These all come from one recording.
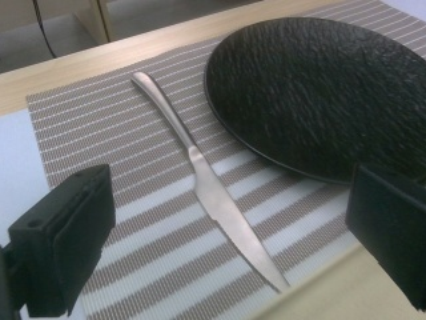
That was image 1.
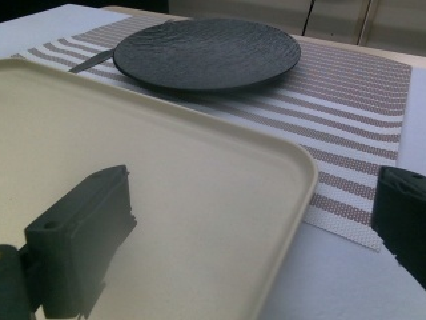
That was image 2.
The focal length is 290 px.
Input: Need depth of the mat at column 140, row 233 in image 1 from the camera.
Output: 0.187m.
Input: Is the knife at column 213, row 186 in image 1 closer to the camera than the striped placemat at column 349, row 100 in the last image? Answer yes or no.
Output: Yes.
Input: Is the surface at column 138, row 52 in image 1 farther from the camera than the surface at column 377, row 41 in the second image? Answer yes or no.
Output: No.
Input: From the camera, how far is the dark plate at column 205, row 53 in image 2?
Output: 0.343m.
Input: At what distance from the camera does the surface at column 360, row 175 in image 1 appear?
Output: 0.091m.
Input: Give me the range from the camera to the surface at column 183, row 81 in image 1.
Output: 0.281m.
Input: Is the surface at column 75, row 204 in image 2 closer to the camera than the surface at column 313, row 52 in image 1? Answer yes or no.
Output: Yes.
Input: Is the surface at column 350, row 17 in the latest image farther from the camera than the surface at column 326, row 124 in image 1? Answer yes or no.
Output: Yes.
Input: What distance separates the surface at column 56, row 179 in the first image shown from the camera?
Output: 0.210m.
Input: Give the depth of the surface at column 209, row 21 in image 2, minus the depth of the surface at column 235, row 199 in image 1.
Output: 0.198m.
